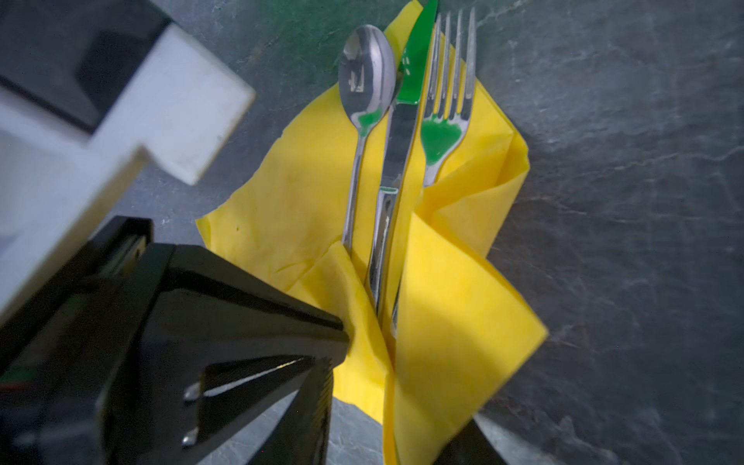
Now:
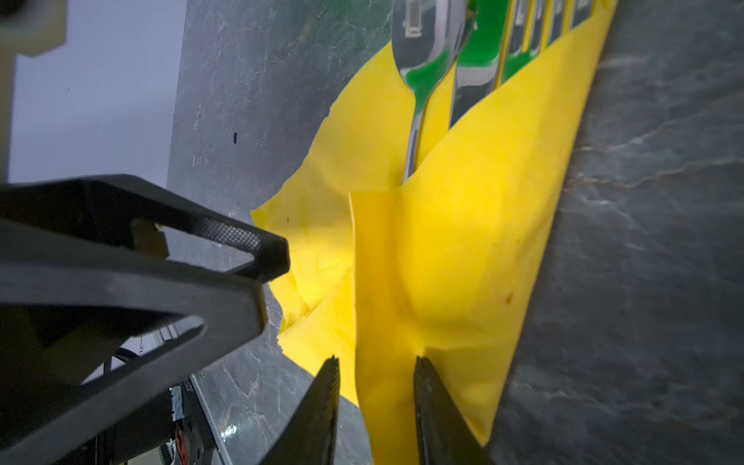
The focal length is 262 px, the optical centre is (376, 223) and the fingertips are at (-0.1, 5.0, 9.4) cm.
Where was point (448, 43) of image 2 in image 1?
[382, 102]
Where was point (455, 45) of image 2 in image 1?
[387, 101]
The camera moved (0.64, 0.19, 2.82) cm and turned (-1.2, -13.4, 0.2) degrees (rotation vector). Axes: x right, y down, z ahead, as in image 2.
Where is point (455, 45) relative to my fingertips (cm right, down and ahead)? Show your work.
Match in image 1: (387, 101)
Lens distortion: small
With the camera's turn undone = (387, 101) rotated by (1.2, 13.4, -0.2) degrees = (450, 89)
Shift in y = 89 - 45 = 44 px
Pixels from centre = 89 - 223 = -134 px
Depth = (focal length * move down - pixels from centre * move ahead) / shift = (262 * 0.19 - (-134) * 2.82) / 44 = (49.78 - (-377.88)) / 44 = 427.66 / 44 = 9.7 cm
Right of the camera ~ 2.9 cm
Down from the camera ~ -6.2 cm
From the fingertips = (right, down, depth) - fingertips = (2.9, -6.2, 9.7) - (-0.1, 5.0, 9.4) = (3.0, -11.2, 0.3) cm
Between the fingers? no
